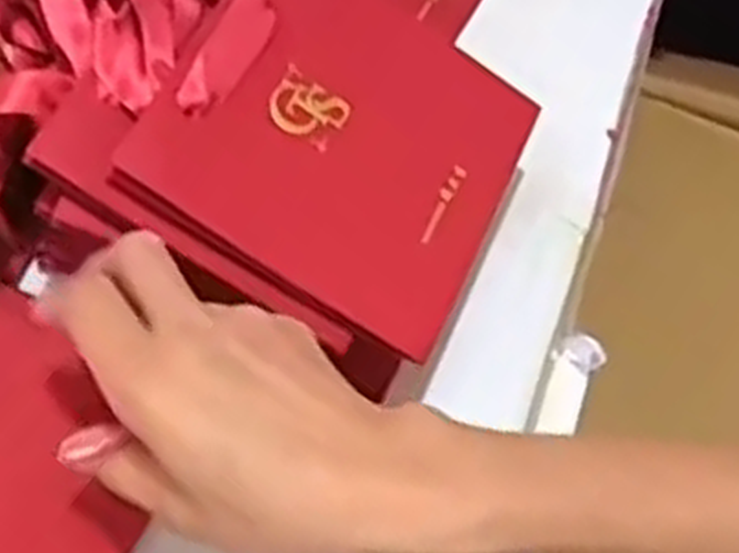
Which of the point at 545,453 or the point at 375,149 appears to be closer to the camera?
the point at 545,453

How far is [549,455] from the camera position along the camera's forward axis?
38.0cm

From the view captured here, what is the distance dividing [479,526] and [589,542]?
0.034 metres

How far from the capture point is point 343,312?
45.6 cm

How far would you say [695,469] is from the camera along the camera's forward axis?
1.250 ft

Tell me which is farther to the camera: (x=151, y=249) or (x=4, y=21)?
(x=4, y=21)

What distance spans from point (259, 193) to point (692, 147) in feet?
1.701

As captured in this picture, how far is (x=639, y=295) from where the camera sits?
3.276ft

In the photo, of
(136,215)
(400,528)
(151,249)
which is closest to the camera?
(400,528)

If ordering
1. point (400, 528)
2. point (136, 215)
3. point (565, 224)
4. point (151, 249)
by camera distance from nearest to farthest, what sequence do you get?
point (400, 528) → point (151, 249) → point (136, 215) → point (565, 224)

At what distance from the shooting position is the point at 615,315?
1.020 meters

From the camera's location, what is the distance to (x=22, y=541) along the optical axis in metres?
0.460

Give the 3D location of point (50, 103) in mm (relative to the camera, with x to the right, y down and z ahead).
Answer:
(-121, -66, 454)

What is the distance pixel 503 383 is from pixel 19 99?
0.761 feet

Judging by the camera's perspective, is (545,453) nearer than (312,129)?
Yes

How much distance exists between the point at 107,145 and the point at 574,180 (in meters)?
0.226

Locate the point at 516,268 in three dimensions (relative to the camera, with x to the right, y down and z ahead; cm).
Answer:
(6.5, -0.4, 53.7)

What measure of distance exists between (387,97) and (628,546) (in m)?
0.213

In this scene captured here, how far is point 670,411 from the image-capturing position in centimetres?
105.0

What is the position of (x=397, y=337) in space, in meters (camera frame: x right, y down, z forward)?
(0.010, 0.023, 0.458)

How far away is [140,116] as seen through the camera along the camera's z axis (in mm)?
455

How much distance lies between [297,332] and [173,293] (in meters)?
0.043

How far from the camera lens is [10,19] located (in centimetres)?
49.3
